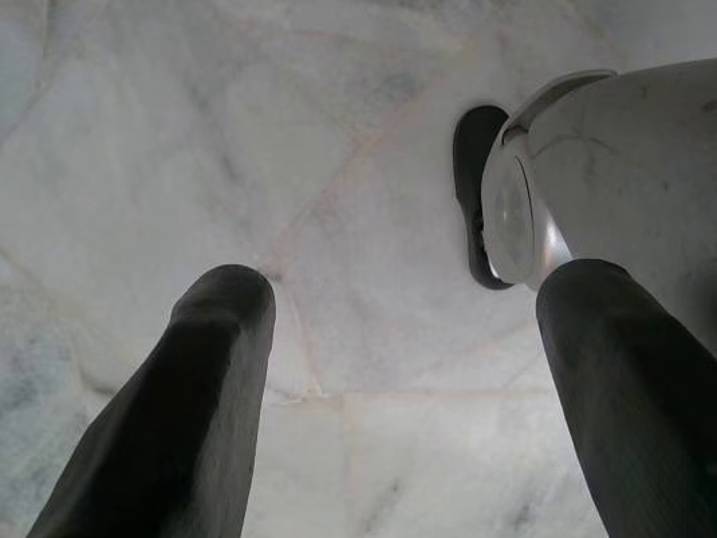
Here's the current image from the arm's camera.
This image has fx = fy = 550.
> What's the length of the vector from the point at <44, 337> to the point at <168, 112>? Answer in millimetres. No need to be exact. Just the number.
299
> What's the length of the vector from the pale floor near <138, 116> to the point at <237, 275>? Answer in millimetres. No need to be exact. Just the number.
554
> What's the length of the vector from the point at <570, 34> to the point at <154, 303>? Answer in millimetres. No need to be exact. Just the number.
528
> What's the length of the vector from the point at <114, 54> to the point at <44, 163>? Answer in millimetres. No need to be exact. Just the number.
142
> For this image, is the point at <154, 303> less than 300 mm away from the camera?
No
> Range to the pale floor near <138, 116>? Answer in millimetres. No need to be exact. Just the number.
580
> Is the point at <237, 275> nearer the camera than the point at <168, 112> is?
Yes
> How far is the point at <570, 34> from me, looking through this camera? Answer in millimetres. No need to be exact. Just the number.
537
